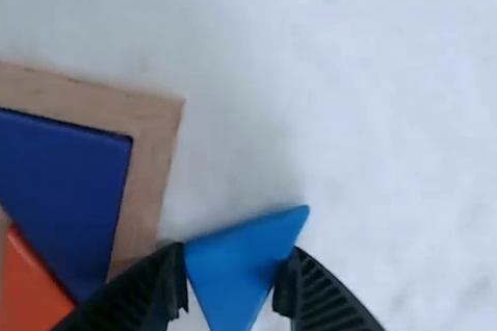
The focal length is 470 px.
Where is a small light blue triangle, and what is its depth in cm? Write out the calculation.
Location: (238, 266)
Edge pixels: (184, 243), (270, 288)
Span in the image = √((270 - 184)² + (288 - 243)²) = 97 px
Actual span ≈ 2.4 cm
Distance from the camera = focal length × actual span / span in the image = 470 × 2.4 / 97 = 11.6 cm
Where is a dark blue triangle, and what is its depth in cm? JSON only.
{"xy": [42, 173], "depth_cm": 10.1}
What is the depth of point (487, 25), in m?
0.097
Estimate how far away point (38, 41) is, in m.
0.101
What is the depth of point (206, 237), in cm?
11.4
